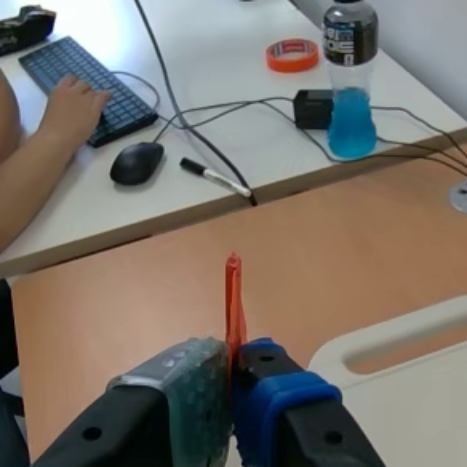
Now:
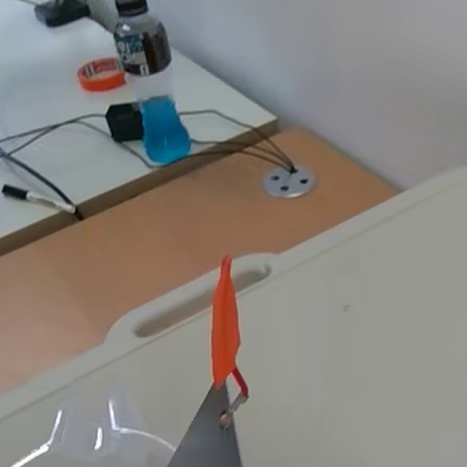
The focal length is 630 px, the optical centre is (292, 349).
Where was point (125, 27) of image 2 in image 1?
[337, 13]
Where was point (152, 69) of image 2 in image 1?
[357, 60]
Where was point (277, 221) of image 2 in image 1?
[461, 240]
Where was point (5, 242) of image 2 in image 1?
[178, 216]
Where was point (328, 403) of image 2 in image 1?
out of view
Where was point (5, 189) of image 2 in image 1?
[183, 162]
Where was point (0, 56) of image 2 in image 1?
[191, 25]
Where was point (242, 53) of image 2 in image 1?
[444, 51]
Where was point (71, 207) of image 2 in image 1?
[246, 190]
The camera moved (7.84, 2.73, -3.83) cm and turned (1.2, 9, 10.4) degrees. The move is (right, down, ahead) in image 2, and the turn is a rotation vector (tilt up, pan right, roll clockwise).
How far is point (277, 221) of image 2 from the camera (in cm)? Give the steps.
In image 1: (461, 240)
Lens distortion: small
With the camera's turn undone = (461, 240) rotated by (-1.2, -9, -10.4) degrees = (338, 237)
Shift in x = 338 - 277 = 61 px
Pixels from centre = 338 - 292 = 46 px
Depth = (focal length * move right - pixels from centre * move ahead) / shift = (630 * 7.84 - 46 * (-3.83)) / 61 = (4939.2 - (-176.18)) / 61 = 5115.38 / 61 = 83.9 cm
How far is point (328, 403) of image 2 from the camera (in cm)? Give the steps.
In image 1: out of view, so can't triangulate
Depth by eye: about 36.2 cm
